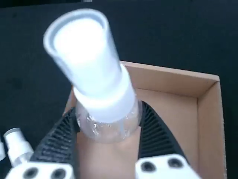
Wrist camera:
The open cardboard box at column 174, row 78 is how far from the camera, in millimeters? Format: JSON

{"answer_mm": 203}

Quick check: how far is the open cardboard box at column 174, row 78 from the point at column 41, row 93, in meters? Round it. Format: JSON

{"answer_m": 0.18}

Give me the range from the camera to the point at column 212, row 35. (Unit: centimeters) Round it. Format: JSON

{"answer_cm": 27}

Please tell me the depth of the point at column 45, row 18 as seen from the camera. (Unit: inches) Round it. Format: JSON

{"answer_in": 12}

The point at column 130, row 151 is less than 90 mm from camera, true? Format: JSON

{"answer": false}

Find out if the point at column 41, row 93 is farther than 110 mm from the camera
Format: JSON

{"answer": true}

